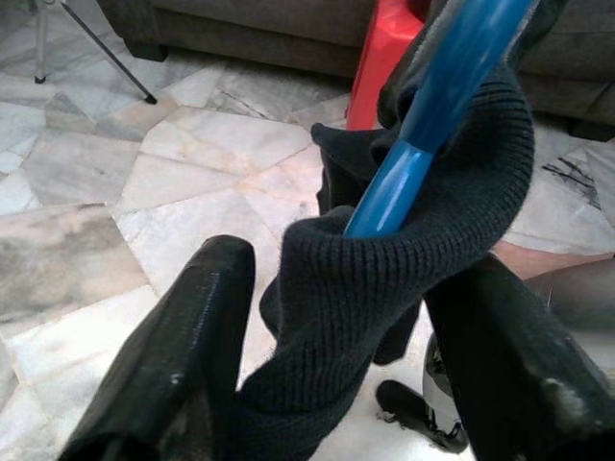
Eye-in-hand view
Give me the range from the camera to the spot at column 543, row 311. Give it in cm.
6.4

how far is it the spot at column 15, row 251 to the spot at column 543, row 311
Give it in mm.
1175

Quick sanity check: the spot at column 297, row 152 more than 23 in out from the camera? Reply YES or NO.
YES

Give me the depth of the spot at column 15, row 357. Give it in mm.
811

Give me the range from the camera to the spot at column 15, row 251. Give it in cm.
94.7

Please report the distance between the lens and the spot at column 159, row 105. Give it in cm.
126.4

